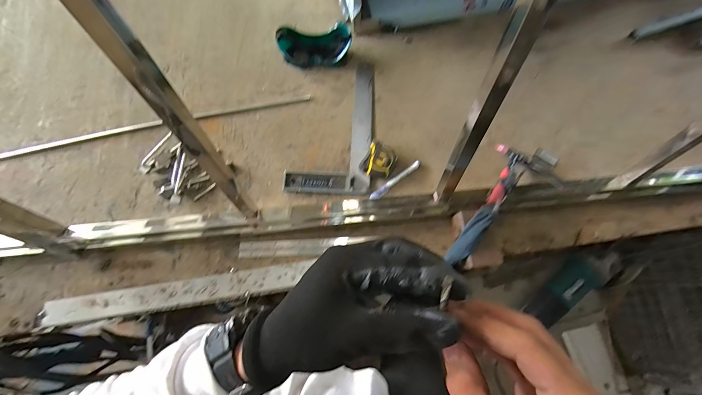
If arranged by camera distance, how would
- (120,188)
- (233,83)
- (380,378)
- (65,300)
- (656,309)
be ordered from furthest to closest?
(656,309), (233,83), (120,188), (65,300), (380,378)

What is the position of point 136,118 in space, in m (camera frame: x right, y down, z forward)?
(-0.505, -0.187, 0.722)

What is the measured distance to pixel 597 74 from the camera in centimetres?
75.2

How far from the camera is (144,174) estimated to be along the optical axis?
68.3cm

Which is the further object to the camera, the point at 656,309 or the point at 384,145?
the point at 656,309

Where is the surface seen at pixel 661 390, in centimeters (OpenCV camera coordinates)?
(119.4, 74.3, 117.7)

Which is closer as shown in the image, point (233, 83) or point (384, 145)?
point (384, 145)

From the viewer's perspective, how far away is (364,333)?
0.654ft

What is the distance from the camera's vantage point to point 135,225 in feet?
2.137

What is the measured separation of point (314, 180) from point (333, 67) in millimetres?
305

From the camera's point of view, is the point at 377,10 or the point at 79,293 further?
the point at 377,10

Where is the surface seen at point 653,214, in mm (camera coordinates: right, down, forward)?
(639, 36, 647)

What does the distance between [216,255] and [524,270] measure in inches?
27.31

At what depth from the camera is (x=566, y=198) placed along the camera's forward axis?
0.627 meters

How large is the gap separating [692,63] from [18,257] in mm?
1621

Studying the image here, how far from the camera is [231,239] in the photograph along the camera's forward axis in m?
0.643

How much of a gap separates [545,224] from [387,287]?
57.7 cm

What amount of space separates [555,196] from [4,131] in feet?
4.026

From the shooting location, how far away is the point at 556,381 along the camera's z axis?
0.166 m

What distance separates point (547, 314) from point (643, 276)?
86.7 cm

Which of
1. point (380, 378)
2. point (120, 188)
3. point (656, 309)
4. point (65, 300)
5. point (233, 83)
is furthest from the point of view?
point (656, 309)

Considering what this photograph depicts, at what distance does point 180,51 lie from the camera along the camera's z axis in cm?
78.5

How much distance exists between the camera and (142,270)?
2.070 feet
